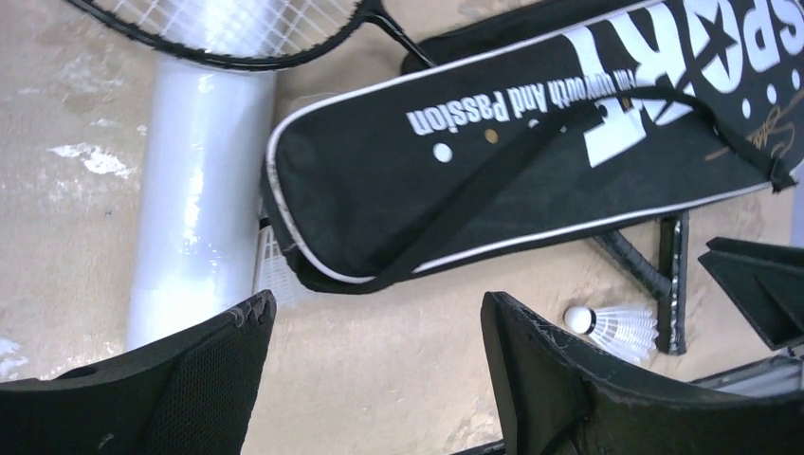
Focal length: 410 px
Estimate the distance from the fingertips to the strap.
12.4 centimeters.
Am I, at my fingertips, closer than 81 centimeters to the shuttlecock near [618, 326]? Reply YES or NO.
YES.
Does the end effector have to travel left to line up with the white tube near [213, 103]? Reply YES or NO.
YES.
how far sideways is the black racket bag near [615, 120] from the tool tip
Right by 16.7 centimeters.
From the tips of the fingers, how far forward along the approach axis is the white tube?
11.2 centimeters.
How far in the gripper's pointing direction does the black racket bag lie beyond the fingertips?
19.0 centimeters.
